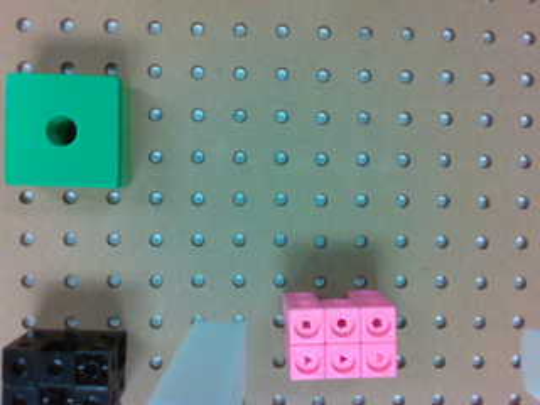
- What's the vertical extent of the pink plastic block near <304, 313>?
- 4.1 cm.
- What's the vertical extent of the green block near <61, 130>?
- 3.1 cm.
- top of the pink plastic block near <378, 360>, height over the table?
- 4.0 cm.
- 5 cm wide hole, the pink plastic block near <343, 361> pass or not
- Yes.
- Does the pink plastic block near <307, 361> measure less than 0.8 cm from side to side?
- No.
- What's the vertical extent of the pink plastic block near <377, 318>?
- 4.0 cm.
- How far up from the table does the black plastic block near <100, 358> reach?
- 3.7 cm.
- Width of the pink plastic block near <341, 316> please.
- 1.9 cm.
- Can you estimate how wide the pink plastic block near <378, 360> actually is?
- 1.9 cm.
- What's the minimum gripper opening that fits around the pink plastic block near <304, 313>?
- 2.0 cm.
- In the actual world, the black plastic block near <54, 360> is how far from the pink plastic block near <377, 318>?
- 17.5 cm.
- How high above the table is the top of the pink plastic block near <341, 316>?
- 4.0 cm.
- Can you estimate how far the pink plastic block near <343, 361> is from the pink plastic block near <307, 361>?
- 2.0 cm.
